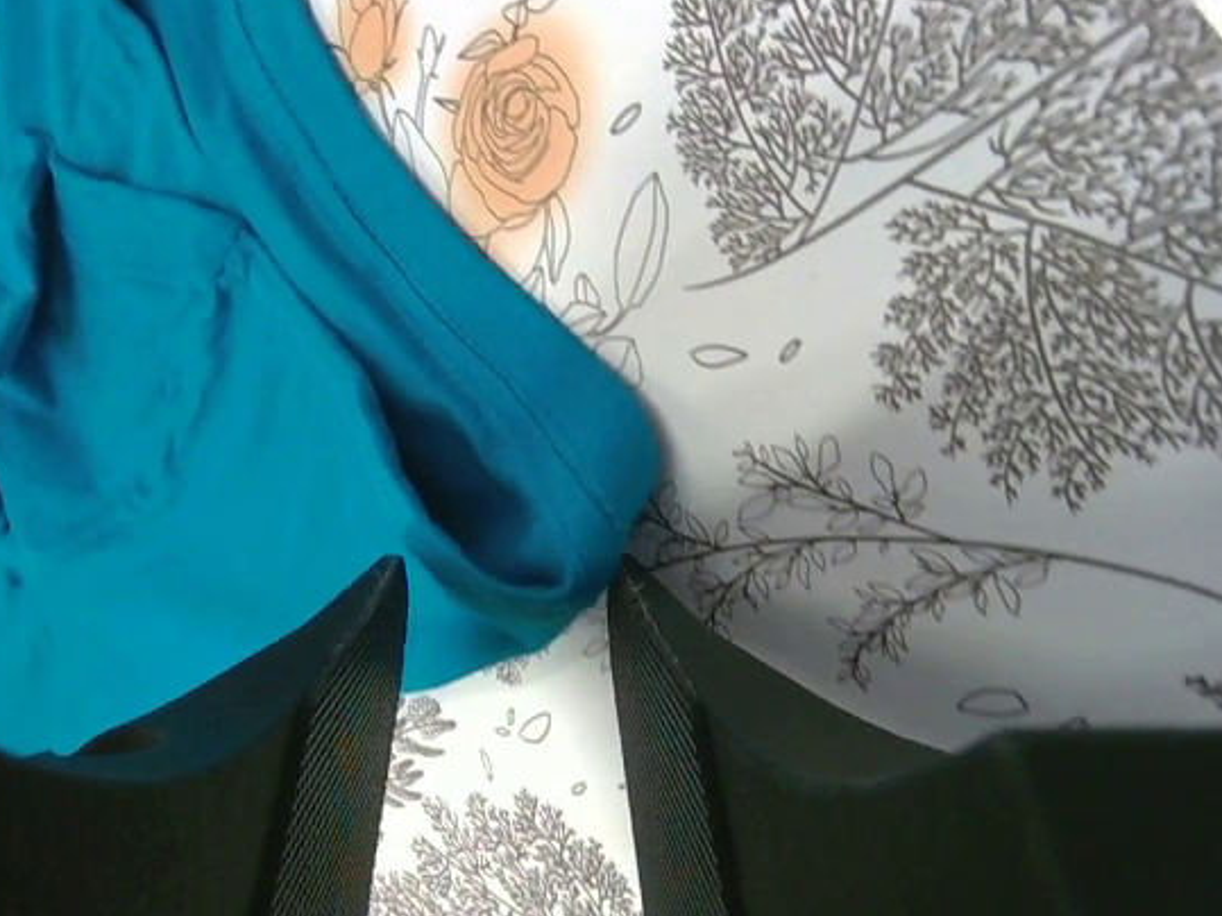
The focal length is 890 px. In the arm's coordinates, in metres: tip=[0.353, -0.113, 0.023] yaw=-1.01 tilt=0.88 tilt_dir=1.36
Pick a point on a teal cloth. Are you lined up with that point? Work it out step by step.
Teal cloth: pixel (221, 370)
Where the gripper would land if lowered vertically: (507, 569)
Offset right in the picture ≈ -0.094 m
Offset up in the picture ≈ 0.019 m
Picture right, in the arm's axes = (cos(yaw), sin(yaw)) = (cos(-1.01), sin(-1.01)) = (0.532, -0.847)
Picture up, in the arm's axes = (-sin(yaw), cos(yaw)) = (0.847, 0.532)
Move = offset right × picture right + offset up × picture up = -0.094 × (0.532, -0.847) + 0.019 × (0.847, 0.532) = (-0.034, 0.090) m
Goal = tip + move = (0.353, -0.113) + (-0.034, 0.090) = (0.319, -0.023) m
Distance to move = √((-0.034)² + 0.090²) = 0.096 m
Lined up (within 0.02 m)? 0.096 ≥ 0.02, so no
